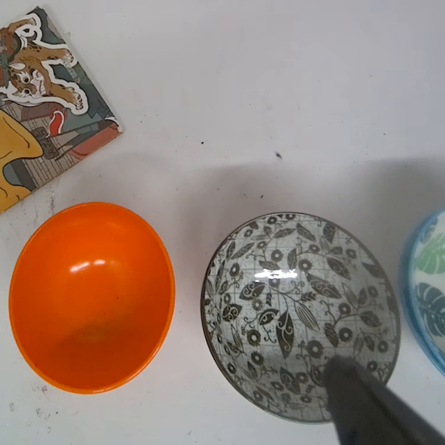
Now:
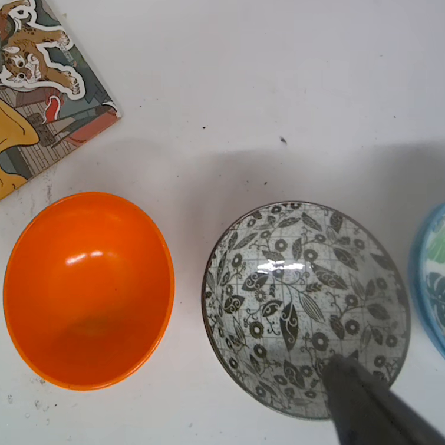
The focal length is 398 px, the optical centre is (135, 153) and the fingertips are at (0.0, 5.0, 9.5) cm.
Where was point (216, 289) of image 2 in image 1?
[214, 297]
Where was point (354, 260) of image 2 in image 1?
[346, 270]
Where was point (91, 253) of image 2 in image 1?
[93, 261]
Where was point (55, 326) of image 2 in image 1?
[58, 332]
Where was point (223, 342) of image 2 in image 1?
[221, 348]
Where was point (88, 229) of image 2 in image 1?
[91, 238]
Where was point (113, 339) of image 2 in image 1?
[115, 345]
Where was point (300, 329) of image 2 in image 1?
[295, 337]
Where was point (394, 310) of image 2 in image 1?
[385, 317]
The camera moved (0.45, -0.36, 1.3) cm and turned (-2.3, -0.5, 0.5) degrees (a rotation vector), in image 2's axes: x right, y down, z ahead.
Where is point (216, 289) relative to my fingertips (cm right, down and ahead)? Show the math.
In image 1: (214, 297)
Lens distortion: small, but non-square pixels can throw off triangulation
Depth by eye ≈ 26.5 cm
Right of the camera ≈ 5.4 cm
Down from the camera ≈ 8.5 cm
From the fingertips = (right, down, depth) − fingertips = (5.4, 8.5, 26.5) − (0.0, 5.0, 9.5) = (5.4, 3.5, 17.0) cm
Between the fingers? no
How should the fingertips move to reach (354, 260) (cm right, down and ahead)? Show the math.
In image 1: (346, 270)
Lens distortion: small
Corrected for the turn = (346, 270) rotated by (2.3, 0.5, -0.5) degrees = (349, 251)
Shift in y = 251 − 260 = -9 px, too small to triangulate
Depth by eye ≈ 26.1 cm
Right of the camera ≈ 14.4 cm
Down from the camera ≈ 6.6 cm
From the fingertips = (right, down, depth) − fingertips = (14.4, 6.6, 26.1) − (0.0, 5.0, 9.5) = (14.4, 1.6, 16.6) cm
Between the fingers? no
